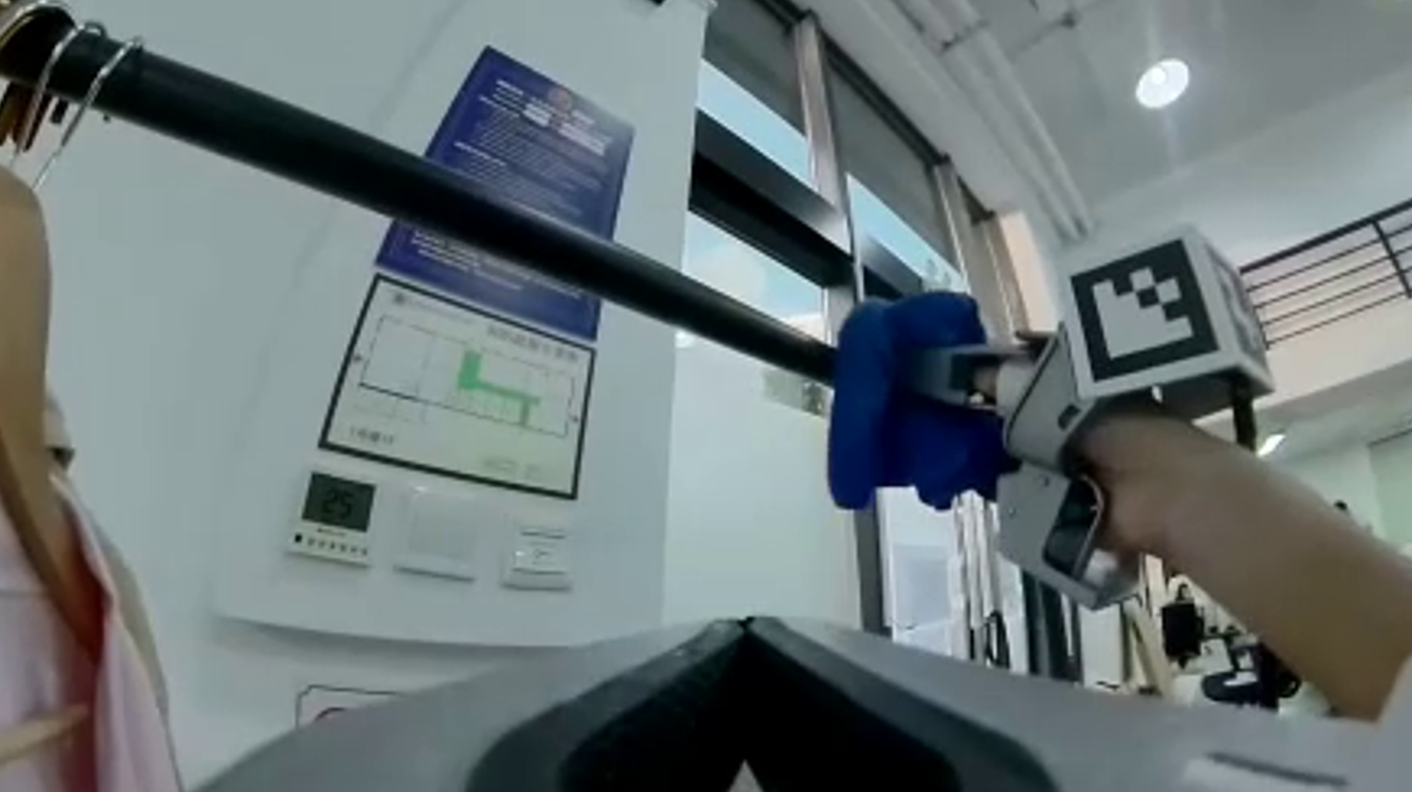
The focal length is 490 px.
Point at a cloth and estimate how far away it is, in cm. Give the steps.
Position in the image: (900, 400)
Opposite edges: (915, 297), (922, 501)
Apparent size = √((922 − 915)² + (501 − 297)²) = 204 px
Physical size ≈ 11.8 cm
Distance from the camera = focal length × physical size / apparent size = 490 × 11.8 / 204 = 28.3 cm
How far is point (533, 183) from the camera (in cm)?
65.7
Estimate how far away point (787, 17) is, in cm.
259.6
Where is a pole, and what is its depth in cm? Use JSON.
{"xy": [459, 212], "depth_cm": 15.7}
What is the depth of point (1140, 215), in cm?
422.5
